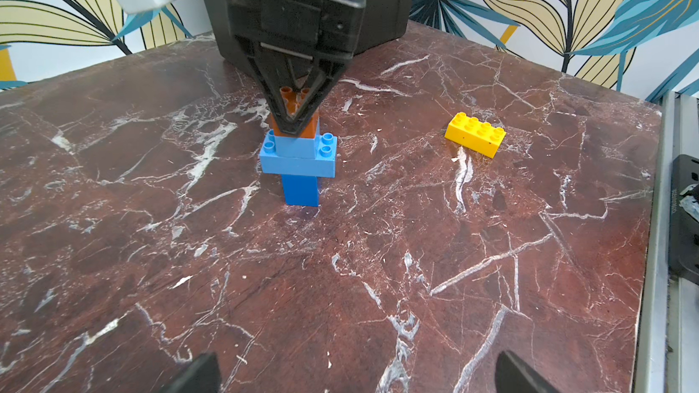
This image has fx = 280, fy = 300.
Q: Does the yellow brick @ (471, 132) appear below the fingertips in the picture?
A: No
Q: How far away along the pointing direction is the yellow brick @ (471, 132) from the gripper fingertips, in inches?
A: 11.0
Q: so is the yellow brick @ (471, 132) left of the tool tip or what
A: No
